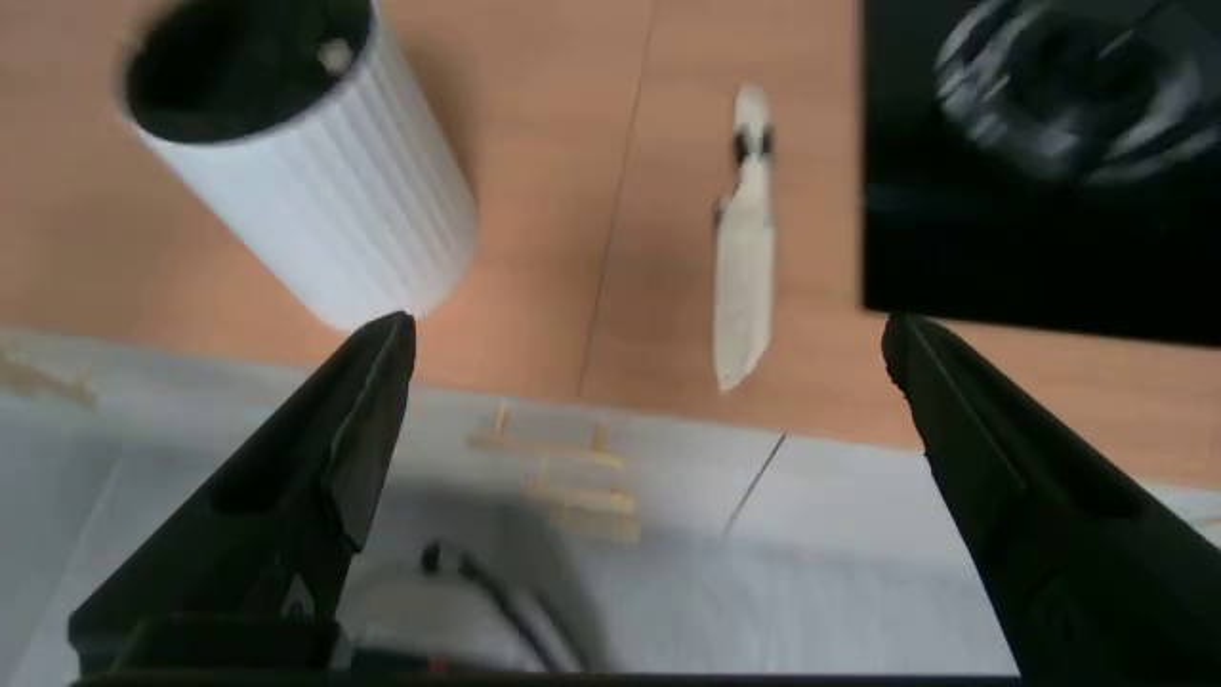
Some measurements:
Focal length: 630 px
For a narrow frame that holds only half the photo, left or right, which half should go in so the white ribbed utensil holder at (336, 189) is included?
left
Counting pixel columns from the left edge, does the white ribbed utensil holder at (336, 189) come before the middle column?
yes
